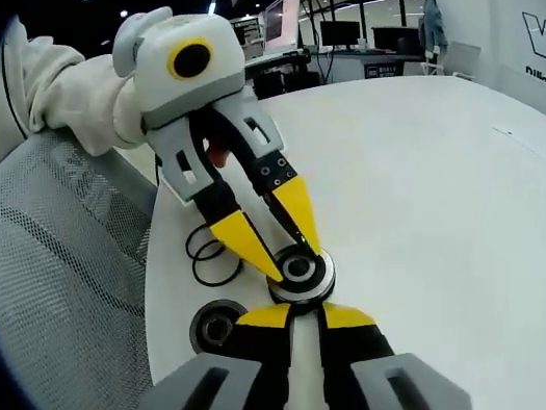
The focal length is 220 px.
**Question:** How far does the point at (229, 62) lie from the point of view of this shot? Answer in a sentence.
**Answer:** The point at (229, 62) sits about 11.9 centimeters away.

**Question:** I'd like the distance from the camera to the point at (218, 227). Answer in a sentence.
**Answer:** I'd say 11.8 centimeters.

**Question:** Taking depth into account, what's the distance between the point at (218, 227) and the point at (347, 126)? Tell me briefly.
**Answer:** About 27.4 centimeters apart.

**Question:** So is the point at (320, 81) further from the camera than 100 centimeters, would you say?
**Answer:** yes

